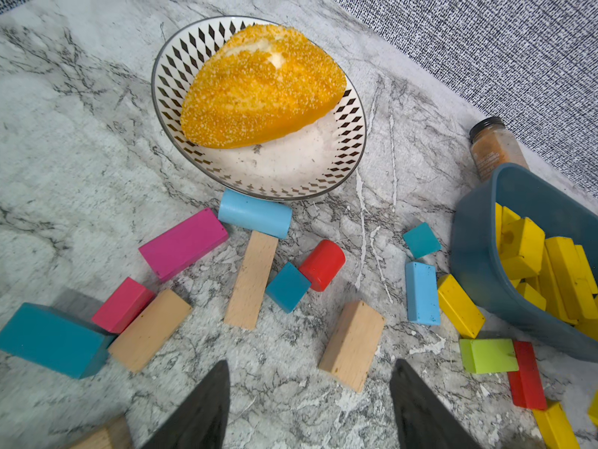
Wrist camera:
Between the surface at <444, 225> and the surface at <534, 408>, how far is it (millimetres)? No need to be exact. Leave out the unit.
190

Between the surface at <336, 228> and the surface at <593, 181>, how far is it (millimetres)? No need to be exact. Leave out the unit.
536

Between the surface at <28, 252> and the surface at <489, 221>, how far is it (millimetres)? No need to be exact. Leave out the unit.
383

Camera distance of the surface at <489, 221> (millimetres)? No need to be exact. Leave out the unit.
241

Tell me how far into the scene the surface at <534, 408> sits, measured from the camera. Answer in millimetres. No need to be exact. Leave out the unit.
238

